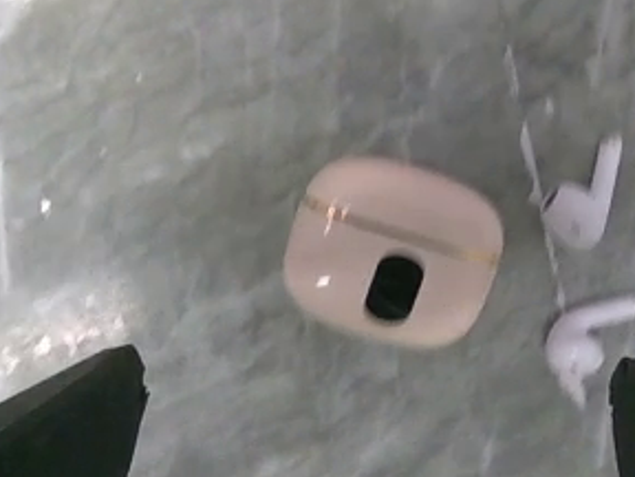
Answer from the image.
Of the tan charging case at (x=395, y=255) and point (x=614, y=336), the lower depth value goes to the tan charging case at (x=395, y=255).
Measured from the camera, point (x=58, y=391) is 12.4 centimeters away.
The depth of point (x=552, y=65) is 22.7 centimeters.
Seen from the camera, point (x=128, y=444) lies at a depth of 14.8 centimeters.
